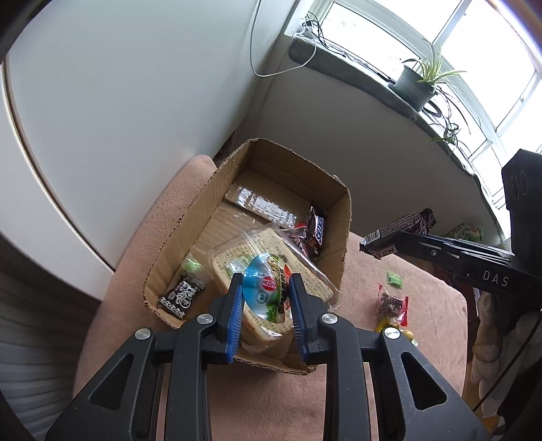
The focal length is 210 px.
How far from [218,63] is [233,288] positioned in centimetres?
29.3

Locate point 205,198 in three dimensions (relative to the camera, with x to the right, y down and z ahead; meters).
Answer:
(-0.067, -0.029, 0.219)

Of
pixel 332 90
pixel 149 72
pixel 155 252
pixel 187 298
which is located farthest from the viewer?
pixel 332 90

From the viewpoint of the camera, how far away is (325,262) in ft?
0.848

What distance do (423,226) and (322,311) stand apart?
13.1cm

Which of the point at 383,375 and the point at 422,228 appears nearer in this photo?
the point at 383,375

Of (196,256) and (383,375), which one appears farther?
(196,256)

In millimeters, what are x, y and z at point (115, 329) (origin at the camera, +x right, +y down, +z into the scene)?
(-161, 110, 156)

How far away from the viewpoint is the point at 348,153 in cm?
66.0

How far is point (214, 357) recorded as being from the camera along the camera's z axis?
6.6cm

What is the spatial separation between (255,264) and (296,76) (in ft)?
1.982

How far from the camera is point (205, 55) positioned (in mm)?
180

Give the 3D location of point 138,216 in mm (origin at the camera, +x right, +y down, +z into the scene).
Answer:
(-160, -12, 224)

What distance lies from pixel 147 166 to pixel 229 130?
0.374m

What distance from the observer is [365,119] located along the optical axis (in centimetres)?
54.2

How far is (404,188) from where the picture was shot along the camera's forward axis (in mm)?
696

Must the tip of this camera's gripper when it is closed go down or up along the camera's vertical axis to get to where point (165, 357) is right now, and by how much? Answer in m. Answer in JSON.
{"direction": "down", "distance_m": 0.017}

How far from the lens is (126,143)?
0.467ft

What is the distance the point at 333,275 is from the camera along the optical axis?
22.7cm

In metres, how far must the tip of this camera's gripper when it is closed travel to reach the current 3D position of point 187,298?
0.108

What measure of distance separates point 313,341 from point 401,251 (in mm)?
126

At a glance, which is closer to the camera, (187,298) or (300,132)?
(187,298)

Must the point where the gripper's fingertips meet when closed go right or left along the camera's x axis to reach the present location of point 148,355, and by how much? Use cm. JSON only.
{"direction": "left", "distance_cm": 4.2}

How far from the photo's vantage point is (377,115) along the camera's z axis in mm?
516

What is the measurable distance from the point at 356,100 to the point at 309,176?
16.23 inches

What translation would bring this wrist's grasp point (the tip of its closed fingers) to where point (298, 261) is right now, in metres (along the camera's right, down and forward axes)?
(0.031, 0.001, 0.071)

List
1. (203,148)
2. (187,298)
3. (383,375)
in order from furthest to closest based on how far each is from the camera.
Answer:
(203,148)
(187,298)
(383,375)
